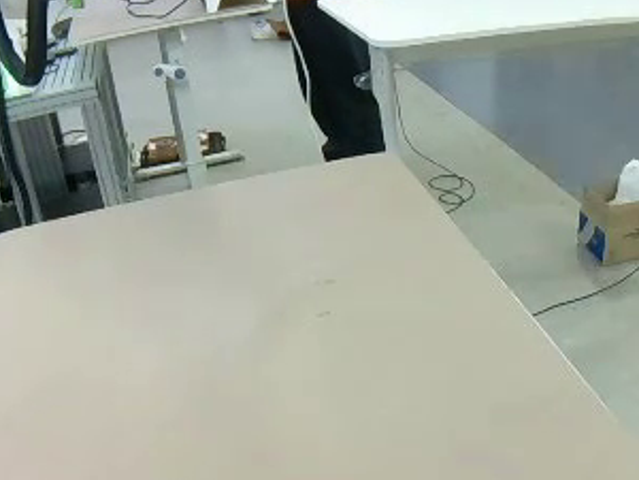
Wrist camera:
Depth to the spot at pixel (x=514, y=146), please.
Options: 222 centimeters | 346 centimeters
346 centimeters
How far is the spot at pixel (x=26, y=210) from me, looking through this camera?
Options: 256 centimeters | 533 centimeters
256 centimeters
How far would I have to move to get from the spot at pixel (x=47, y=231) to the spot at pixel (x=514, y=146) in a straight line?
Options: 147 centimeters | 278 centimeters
278 centimeters
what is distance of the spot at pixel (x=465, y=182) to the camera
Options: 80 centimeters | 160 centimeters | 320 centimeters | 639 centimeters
320 centimeters
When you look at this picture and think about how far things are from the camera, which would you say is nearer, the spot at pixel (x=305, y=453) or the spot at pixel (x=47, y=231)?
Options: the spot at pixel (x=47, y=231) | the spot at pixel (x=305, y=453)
the spot at pixel (x=305, y=453)
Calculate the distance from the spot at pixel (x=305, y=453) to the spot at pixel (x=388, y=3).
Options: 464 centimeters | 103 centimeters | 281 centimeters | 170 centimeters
170 centimeters
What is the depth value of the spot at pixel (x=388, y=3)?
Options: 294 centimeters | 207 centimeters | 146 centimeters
207 centimeters
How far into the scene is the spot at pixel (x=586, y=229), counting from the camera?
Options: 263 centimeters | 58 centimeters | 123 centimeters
263 centimeters
